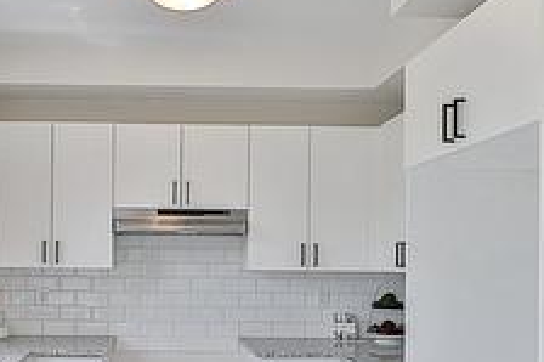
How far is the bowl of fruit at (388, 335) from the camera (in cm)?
434.4
